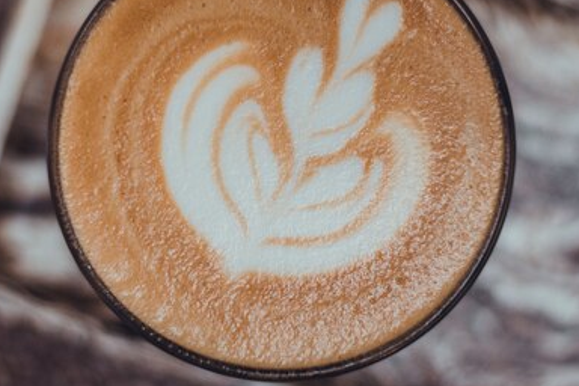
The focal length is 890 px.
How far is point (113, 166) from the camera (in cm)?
16.2
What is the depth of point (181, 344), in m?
0.161
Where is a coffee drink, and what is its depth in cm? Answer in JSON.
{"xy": [282, 147], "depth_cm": 16.2}
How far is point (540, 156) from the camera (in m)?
0.197
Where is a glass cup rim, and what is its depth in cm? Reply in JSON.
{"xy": [318, 368], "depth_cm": 16.2}
